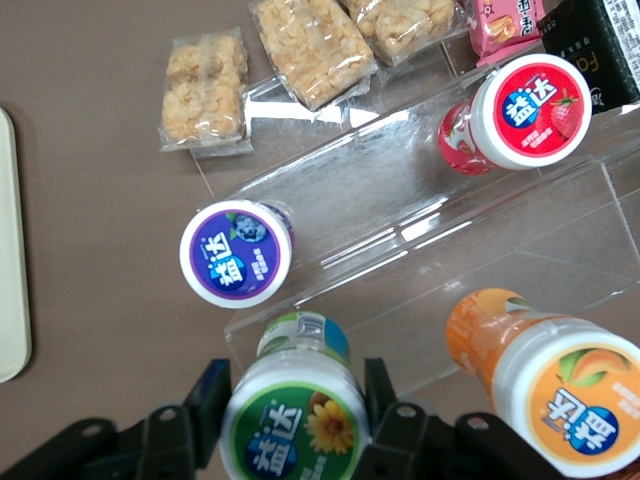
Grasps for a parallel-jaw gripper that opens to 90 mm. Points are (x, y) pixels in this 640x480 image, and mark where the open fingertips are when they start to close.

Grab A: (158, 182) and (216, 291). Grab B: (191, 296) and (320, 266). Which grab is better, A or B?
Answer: B

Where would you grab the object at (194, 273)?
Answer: [[220, 187], [273, 310]]

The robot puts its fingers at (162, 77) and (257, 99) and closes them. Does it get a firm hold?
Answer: Yes

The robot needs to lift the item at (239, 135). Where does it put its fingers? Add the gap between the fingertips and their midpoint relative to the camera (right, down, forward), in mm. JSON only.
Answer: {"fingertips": [[159, 91], [259, 85]], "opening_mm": 86, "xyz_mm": [-99, -130, 328]}

